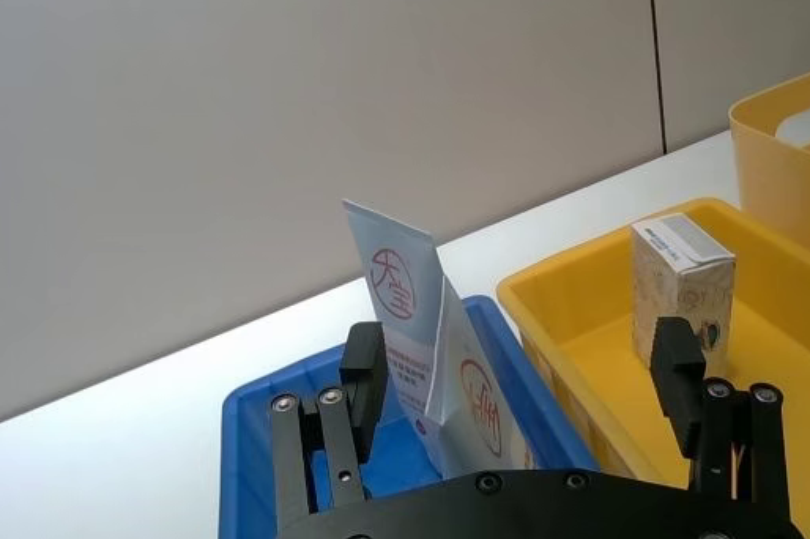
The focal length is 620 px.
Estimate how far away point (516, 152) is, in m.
0.606
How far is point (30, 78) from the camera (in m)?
0.423
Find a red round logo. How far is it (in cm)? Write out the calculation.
Location: (390, 271)
Opposite edges: (379, 251), (406, 319)
Apparent span = sqrt((406 - 379)**2 + (319 - 251)**2) = 73 px
True span ~ 3.4 cm
Distance = focal length * true span / apparent span = 620 * 3.4 / 73 = 28.9 cm
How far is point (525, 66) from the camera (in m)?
0.569
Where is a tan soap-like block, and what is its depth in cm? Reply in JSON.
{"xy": [683, 270], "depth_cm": 32.5}
